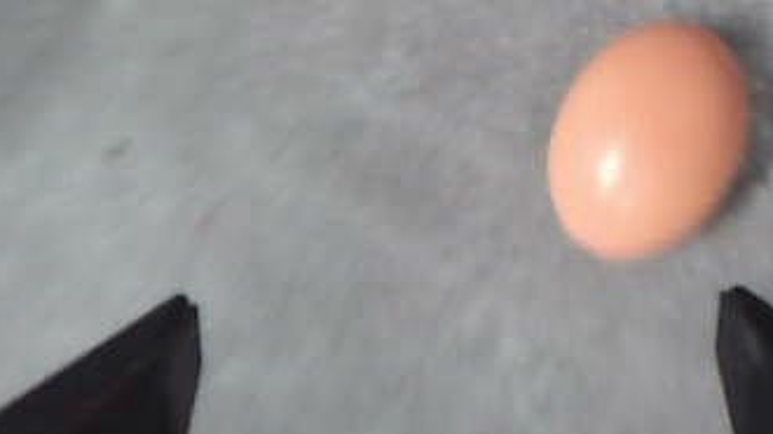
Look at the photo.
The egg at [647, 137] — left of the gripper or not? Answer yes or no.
No.

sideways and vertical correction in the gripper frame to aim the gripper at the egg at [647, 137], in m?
The gripper should go 0.043 m right and 0.029 m down.

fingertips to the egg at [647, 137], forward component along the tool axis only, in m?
Estimated 0.114 m.

